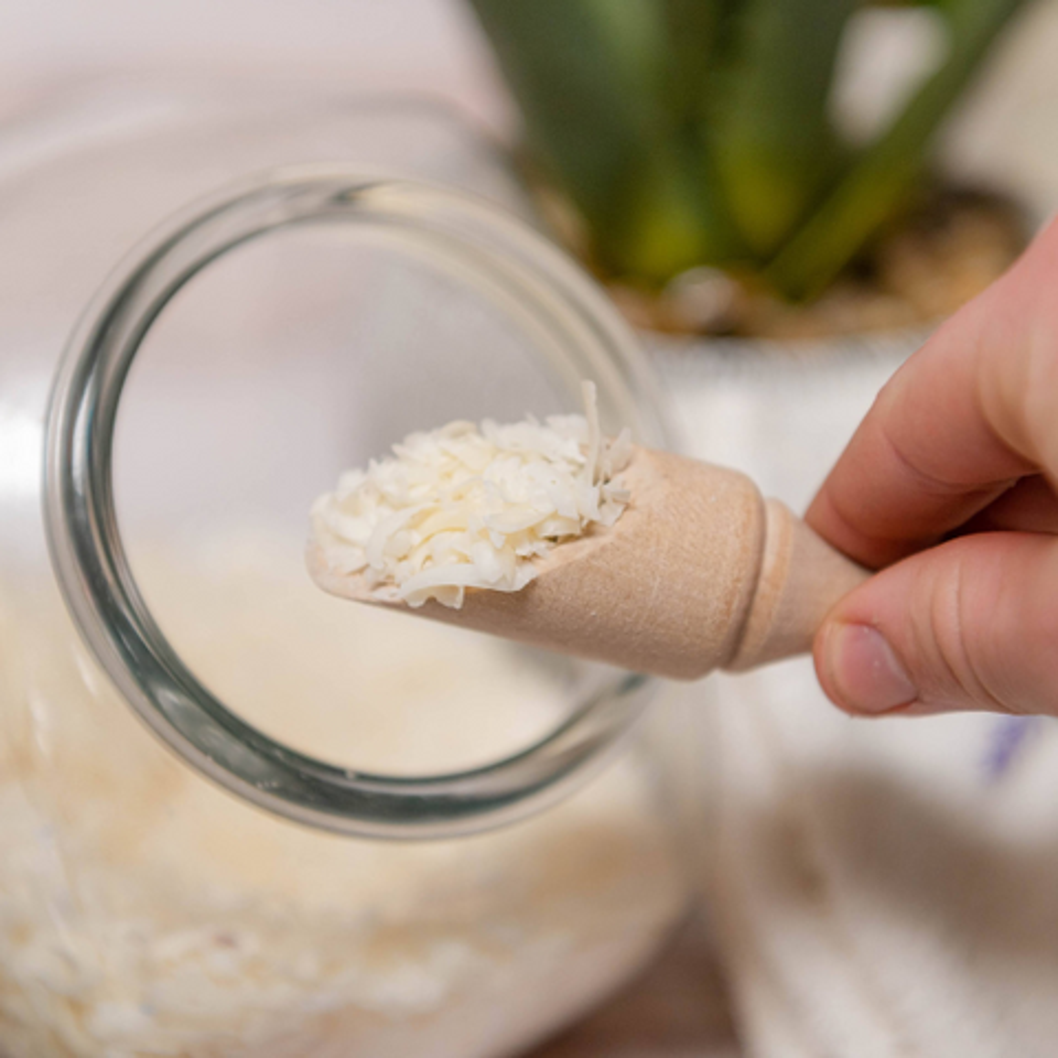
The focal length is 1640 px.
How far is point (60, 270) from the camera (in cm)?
23.8
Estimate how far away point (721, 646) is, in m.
0.193
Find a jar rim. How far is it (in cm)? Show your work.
Position in the image: (111, 569)
Endpoints: (303, 166), (322, 827)
Size in the image = sqrt((322 - 303)^2 + (827 - 166)^2) = 661 px
Physical size: about 8.4 cm
Depth = focal length * physical size / size in the image = 1640 * 8.4 / 661 = 20.8 cm
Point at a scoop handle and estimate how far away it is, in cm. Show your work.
Position in the image: (792, 591)
Endpoints: (761, 664), (814, 532)
Size in the image = sqrt((814 - 761)^2 + (664 - 532)^2) = 142 px
Physical size: about 1.7 cm
Depth = focal length * physical size / size in the image = 1640 * 1.7 / 142 = 19.6 cm
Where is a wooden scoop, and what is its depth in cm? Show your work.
Position in the image: (662, 578)
Endpoints: (322, 587), (865, 569)
Size in the image = sqrt((865 - 322)^2 + (587 - 569)^2) = 543 px
Physical size: about 6.2 cm
Depth = focal length * physical size / size in the image = 1640 * 6.2 / 543 = 18.7 cm
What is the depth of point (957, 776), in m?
0.237
